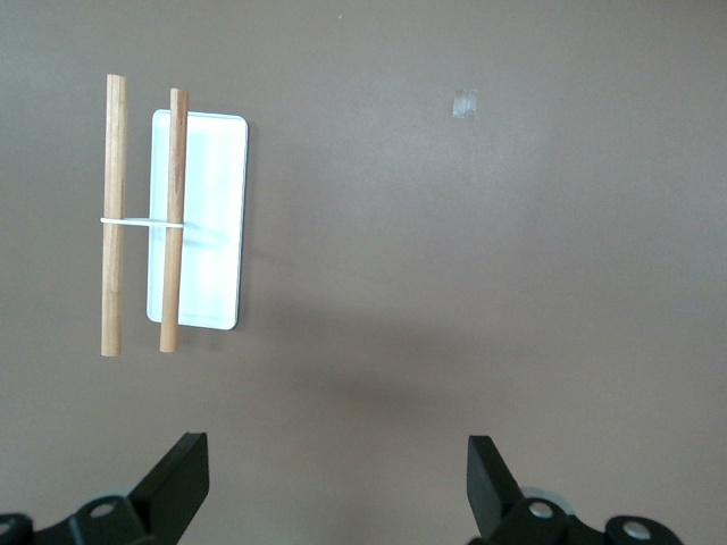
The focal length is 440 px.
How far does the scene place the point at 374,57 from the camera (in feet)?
1.533

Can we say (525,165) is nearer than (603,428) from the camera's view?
Yes

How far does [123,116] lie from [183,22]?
179 millimetres

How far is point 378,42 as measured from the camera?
46.5cm

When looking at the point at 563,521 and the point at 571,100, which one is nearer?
the point at 563,521

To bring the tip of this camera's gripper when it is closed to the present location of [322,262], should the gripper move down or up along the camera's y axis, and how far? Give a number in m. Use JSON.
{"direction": "up", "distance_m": 0.079}

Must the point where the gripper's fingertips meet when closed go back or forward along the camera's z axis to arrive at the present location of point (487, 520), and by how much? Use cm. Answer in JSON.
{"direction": "back", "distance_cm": 4.2}

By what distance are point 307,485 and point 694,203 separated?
1.778 ft

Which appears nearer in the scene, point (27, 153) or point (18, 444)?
point (27, 153)

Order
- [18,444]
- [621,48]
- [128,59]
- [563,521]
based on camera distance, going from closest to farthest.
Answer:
[563,521]
[621,48]
[128,59]
[18,444]

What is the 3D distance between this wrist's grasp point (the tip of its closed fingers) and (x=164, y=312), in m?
0.306

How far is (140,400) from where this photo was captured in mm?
533

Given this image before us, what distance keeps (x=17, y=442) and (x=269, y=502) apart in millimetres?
327

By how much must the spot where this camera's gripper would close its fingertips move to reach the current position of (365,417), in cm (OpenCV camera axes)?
(0.8, 10.3, 35.4)

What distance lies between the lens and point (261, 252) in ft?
1.645

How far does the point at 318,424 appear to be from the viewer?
0.523 m

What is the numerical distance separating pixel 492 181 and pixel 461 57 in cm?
13.4

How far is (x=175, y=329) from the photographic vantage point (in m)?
0.418

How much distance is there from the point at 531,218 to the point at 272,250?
0.289m

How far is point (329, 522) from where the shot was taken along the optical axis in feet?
1.765

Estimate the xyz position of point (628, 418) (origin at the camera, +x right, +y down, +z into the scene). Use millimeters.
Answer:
(299, 161, 499)

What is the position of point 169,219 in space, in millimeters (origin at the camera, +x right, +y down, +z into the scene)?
(-178, -52, 396)

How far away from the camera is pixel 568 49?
455 millimetres

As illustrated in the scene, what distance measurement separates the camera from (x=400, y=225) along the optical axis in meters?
0.488

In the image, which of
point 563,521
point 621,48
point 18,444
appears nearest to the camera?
point 563,521

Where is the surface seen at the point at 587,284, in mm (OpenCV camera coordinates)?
(244, 8, 484)

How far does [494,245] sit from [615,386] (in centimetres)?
21.3
